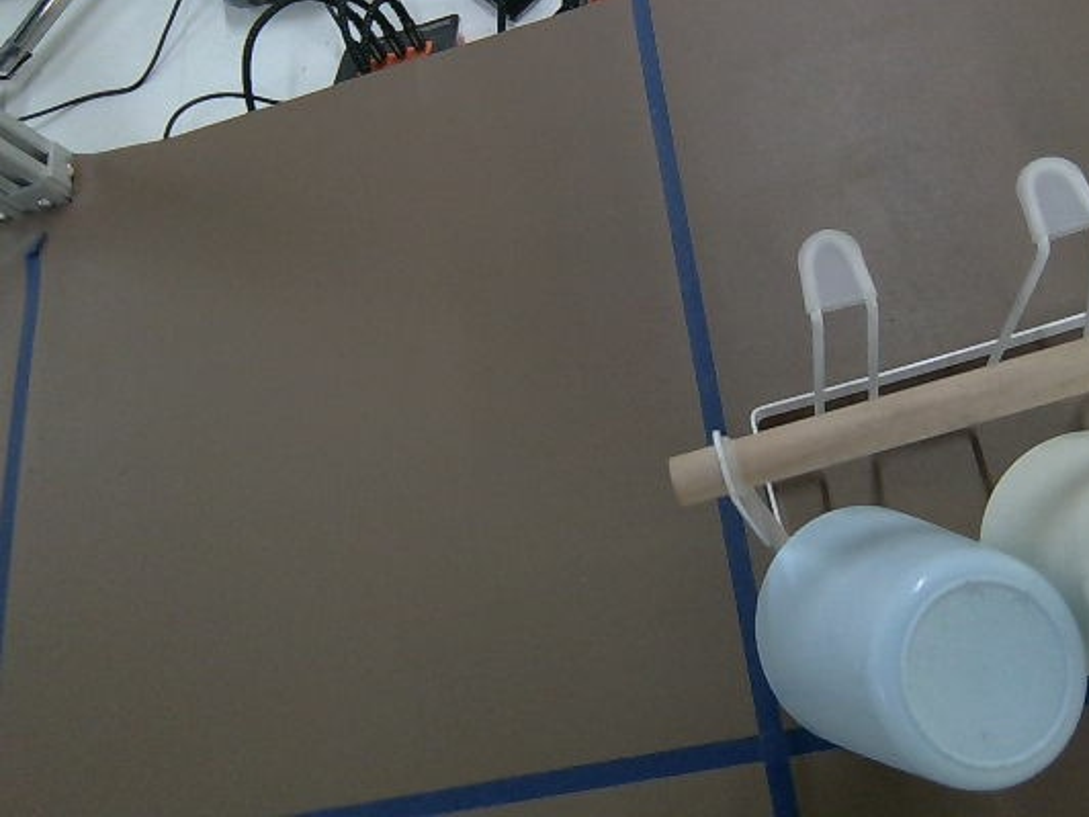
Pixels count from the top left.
Measure the width of the cup at (911, 643) from the image. [cm]
6.2 centimeters, roughly.
Let me know the length of the cup at (911, 643). [cm]
About 9.8 centimeters.
